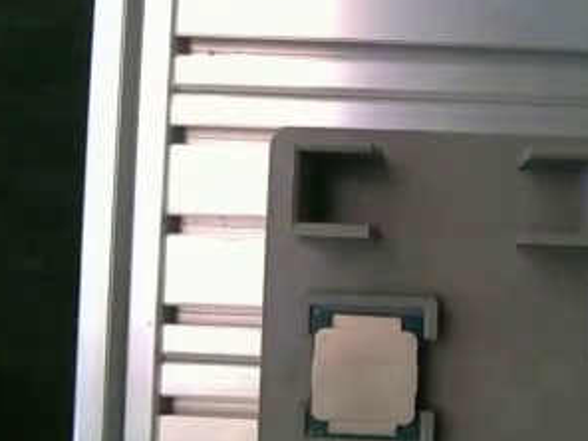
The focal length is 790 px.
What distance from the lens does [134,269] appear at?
36.4 centimetres

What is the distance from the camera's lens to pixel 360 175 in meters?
0.34

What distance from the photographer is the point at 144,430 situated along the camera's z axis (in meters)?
0.36

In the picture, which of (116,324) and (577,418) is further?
(116,324)

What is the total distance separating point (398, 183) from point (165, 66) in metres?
0.12

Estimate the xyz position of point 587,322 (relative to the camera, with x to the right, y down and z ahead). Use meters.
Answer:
(0.125, 0.044, 0.325)

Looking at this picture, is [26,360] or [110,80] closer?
[110,80]

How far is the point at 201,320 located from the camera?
36.1cm

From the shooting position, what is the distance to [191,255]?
0.36 m

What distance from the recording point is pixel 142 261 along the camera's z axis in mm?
363

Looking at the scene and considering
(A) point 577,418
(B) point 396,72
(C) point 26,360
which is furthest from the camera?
(C) point 26,360

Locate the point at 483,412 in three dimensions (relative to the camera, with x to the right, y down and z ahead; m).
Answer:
(0.081, 0.082, 0.331)

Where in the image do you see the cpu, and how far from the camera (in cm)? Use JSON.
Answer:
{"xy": [366, 370], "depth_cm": 32.4}

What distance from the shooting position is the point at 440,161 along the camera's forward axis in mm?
337

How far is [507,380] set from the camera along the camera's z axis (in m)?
0.33

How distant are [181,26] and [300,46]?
0.05m

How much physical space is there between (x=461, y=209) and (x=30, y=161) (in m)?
1.06
